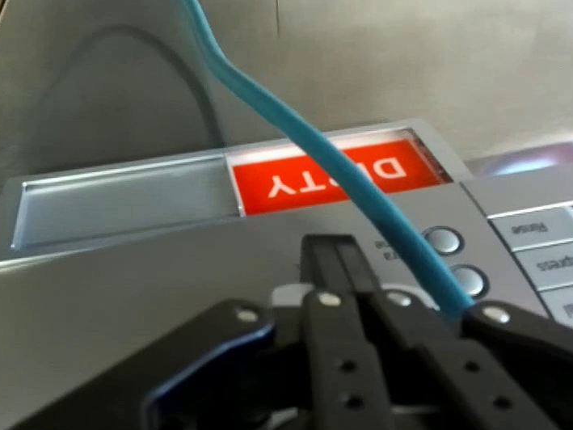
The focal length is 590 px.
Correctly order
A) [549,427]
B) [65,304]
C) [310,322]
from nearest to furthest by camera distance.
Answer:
[549,427] → [310,322] → [65,304]

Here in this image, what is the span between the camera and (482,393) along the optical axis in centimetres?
9.3

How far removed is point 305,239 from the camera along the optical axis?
0.17 meters

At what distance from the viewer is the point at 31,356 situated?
15.6 centimetres

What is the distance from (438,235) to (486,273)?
1.8 cm

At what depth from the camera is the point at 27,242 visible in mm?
195

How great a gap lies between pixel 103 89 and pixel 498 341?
23.9 cm

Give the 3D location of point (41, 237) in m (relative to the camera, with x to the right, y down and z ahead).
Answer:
(-0.085, 0.008, 0.197)

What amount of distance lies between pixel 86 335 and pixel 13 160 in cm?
12.0

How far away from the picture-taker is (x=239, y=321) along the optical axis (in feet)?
0.38

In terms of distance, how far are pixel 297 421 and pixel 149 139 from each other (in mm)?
186

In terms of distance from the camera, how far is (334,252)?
0.499 feet

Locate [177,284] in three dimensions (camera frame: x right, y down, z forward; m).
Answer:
(-0.032, 0.021, 0.173)

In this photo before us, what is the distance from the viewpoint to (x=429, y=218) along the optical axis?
19.2 cm

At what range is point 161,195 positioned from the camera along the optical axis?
217mm

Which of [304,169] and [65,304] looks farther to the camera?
[304,169]

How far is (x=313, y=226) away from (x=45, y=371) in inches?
3.53

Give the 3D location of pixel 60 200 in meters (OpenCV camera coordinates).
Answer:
(-0.084, -0.006, 0.213)

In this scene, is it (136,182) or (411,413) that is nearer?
(411,413)

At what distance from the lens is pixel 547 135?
0.842 feet

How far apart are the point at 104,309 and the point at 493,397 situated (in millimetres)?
111

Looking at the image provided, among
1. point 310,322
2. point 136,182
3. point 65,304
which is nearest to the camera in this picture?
point 310,322
